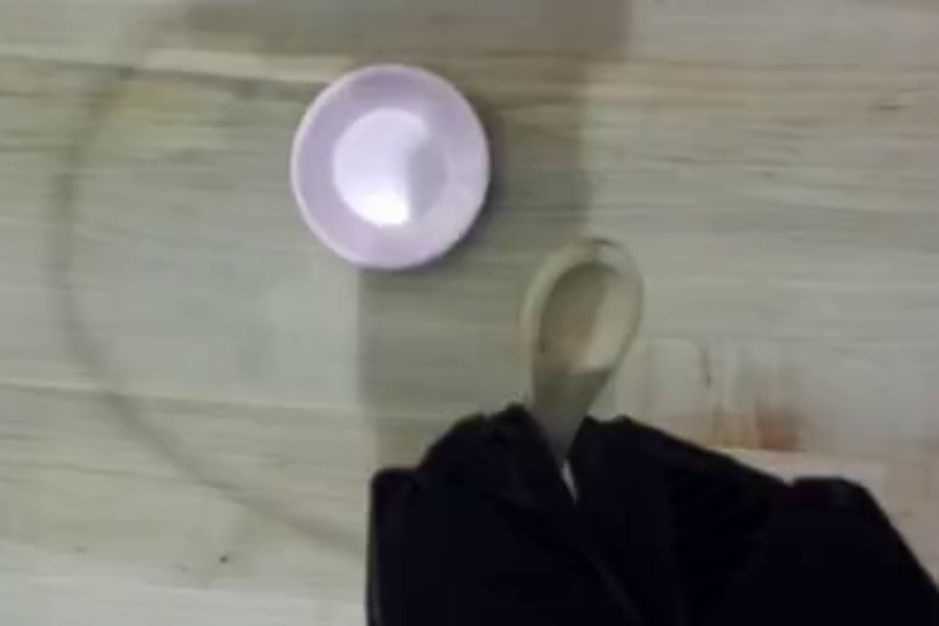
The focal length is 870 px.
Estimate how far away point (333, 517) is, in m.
0.40
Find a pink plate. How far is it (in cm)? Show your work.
Position in the image: (393, 156)
Edges: (390, 65), (390, 268)
Size in pixels = 268 - 65 = 203 px
Actual size ≈ 7.9 cm
Depth = focal length * actual size / size in pixels = 870 * 7.9 / 203 = 33.9 cm
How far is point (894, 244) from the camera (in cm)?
35.8
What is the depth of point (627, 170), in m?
0.35
